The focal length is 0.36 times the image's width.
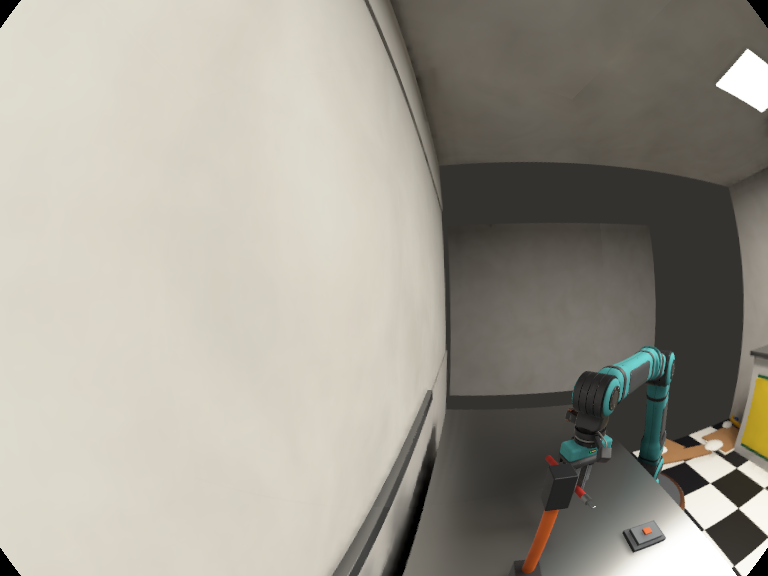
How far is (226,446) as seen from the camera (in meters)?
0.13

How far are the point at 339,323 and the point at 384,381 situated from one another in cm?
20.5

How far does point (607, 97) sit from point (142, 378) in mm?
1919

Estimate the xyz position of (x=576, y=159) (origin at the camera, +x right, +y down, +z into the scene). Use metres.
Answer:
(1.528, -1.020, 1.685)

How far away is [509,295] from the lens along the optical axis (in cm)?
367.6

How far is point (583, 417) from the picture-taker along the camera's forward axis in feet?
1.32

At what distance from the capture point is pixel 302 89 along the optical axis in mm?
218

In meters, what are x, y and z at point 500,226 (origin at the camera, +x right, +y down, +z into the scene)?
(1.687, -0.890, 3.740)

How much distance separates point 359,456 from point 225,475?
9.69 inches

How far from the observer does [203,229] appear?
0.13 meters

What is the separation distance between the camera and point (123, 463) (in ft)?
0.22

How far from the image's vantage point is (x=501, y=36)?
749 mm

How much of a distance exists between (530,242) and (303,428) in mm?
4106

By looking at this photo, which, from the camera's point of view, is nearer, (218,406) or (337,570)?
(218,406)

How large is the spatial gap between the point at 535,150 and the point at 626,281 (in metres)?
3.10

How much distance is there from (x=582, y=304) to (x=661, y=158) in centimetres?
252.1

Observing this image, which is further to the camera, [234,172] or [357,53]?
[357,53]

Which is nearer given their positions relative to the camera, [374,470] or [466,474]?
[374,470]

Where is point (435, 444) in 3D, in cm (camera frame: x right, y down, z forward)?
(26.6, 80.7, 126.9)

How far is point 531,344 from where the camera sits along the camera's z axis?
11.654 ft

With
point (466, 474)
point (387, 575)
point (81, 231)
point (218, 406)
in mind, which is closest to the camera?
point (81, 231)

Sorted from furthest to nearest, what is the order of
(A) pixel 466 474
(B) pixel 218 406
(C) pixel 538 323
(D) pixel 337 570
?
(C) pixel 538 323
(A) pixel 466 474
(D) pixel 337 570
(B) pixel 218 406

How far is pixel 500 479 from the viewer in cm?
60.6
